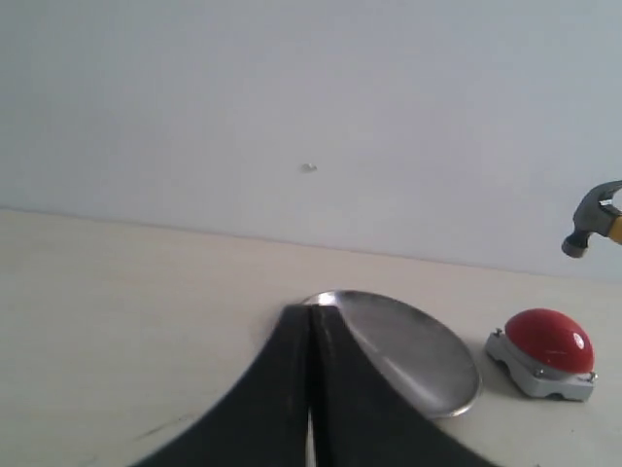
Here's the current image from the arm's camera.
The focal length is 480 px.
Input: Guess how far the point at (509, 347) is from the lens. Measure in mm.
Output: Somewhere near 523mm.
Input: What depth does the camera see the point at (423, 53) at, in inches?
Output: Close to 25.0in.
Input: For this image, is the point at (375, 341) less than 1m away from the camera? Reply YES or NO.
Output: YES.
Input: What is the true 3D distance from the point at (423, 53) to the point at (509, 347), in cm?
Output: roughly 37.9cm
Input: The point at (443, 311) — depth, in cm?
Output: About 62.3cm.
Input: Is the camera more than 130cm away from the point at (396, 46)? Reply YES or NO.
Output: NO.
